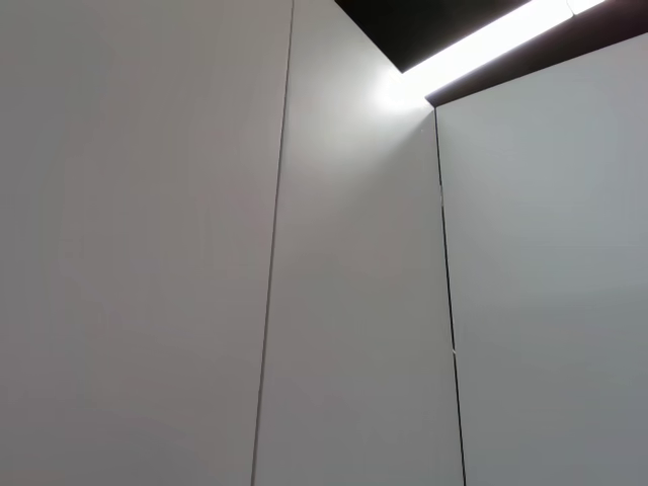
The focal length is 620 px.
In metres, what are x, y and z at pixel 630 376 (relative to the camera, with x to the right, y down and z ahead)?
(0.405, 0.169, 0.806)

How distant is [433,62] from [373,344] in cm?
252.9

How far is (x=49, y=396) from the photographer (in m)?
0.42

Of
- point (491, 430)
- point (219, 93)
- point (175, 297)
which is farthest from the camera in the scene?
point (491, 430)

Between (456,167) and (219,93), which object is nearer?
(219,93)

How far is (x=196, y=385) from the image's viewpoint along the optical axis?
1.732 feet

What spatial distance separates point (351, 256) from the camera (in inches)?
31.44

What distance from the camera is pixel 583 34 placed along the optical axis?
2.82 m

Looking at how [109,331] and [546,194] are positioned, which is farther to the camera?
[546,194]

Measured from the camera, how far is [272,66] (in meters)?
0.74

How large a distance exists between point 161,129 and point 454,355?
0.63 metres

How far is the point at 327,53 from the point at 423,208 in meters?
0.31

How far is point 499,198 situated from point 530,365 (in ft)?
0.92

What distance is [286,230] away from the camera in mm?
690

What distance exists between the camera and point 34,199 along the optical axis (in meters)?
0.45

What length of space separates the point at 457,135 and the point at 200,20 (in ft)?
2.03

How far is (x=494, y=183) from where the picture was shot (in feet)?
3.43

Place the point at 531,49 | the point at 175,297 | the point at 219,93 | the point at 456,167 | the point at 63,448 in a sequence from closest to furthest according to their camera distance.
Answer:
the point at 63,448
the point at 175,297
the point at 219,93
the point at 456,167
the point at 531,49

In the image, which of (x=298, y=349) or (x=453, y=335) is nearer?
(x=298, y=349)

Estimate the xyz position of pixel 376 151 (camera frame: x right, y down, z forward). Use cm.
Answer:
(8.9, -14.3, 93.0)

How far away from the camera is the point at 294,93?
0.77 meters

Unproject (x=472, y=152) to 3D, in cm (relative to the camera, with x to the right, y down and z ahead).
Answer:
(27.5, -16.6, 109.8)

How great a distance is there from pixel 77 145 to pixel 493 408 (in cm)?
70.8
